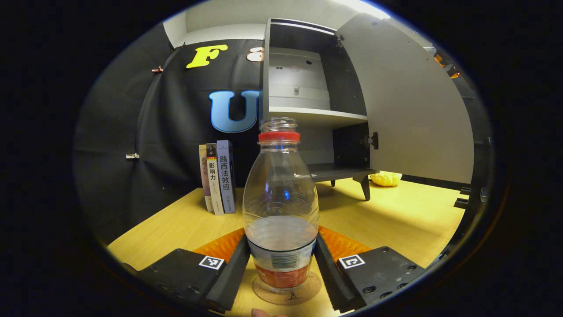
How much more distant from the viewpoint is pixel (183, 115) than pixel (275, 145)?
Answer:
57.2 cm
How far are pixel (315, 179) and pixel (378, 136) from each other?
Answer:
26.5 cm
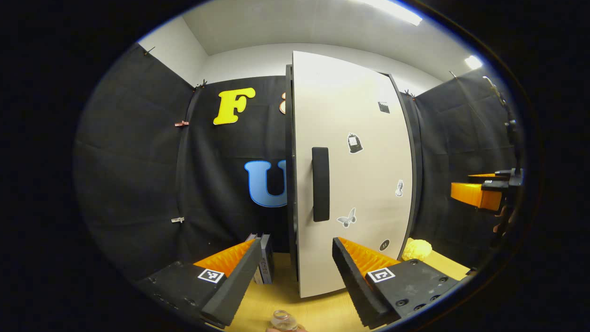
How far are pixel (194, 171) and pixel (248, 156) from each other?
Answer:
41.3 cm
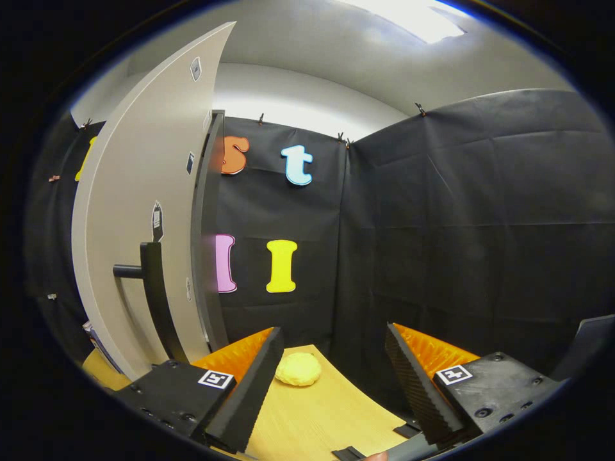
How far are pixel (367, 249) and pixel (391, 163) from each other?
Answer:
32.8 cm
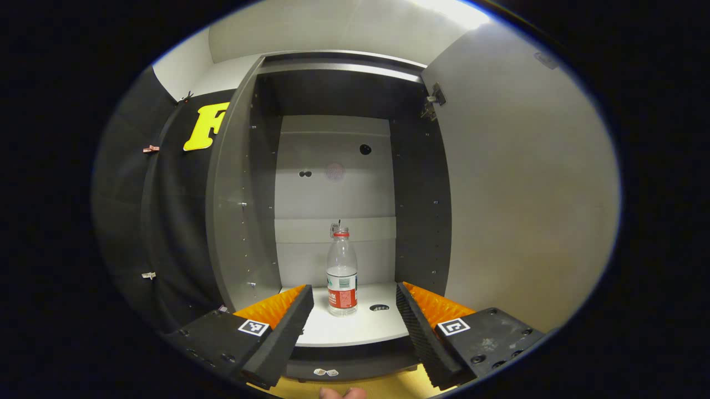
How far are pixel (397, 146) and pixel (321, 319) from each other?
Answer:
55.1 cm
